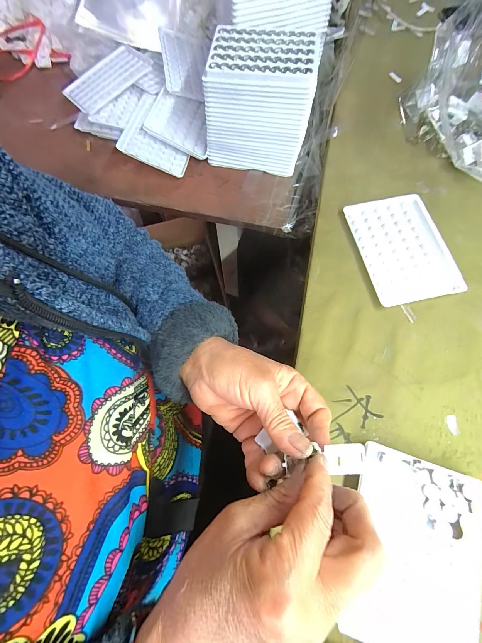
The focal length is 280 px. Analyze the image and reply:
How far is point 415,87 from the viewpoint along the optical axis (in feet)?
1.14

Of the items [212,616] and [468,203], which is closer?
[212,616]

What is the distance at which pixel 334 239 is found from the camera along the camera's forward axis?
12.54 inches

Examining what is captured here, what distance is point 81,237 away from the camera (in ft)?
0.81

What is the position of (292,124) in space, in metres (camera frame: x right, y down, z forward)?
(0.066, -0.250, 0.349)

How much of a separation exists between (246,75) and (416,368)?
36.0 cm

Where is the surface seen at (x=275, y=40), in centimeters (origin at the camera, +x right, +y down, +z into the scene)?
(3.9, -32.3, 31.5)

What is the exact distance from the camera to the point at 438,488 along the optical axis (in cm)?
22.6

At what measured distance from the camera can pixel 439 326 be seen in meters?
0.28

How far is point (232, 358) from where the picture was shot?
21.9cm

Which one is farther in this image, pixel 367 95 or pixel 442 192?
pixel 367 95

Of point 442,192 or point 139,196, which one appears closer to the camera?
point 442,192

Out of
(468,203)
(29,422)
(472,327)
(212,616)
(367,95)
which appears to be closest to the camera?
(212,616)

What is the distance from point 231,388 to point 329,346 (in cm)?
12.1

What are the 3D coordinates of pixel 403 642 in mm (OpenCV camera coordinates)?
(116, 228, 200)

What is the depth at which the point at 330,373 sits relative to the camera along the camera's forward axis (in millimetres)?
273

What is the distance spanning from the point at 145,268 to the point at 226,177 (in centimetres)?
20.5

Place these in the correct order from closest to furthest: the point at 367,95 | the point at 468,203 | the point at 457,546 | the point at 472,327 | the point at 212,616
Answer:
1. the point at 212,616
2. the point at 457,546
3. the point at 472,327
4. the point at 468,203
5. the point at 367,95

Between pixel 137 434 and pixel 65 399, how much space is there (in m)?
0.08

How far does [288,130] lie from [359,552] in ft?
1.39

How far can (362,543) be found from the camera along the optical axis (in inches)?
5.60

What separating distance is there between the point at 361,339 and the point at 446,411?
0.10 meters

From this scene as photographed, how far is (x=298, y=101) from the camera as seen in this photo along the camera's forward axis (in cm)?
32.1
